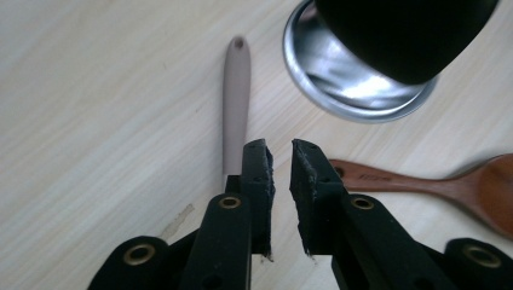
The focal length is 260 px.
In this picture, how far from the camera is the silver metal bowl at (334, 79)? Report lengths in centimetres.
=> 22.6
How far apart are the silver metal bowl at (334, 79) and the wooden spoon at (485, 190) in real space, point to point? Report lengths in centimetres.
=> 14.3
